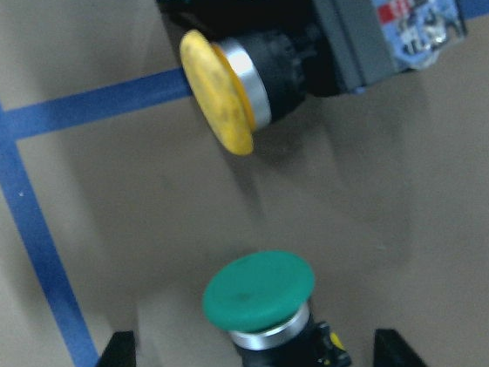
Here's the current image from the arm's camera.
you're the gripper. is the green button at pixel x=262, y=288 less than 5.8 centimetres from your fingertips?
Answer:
yes
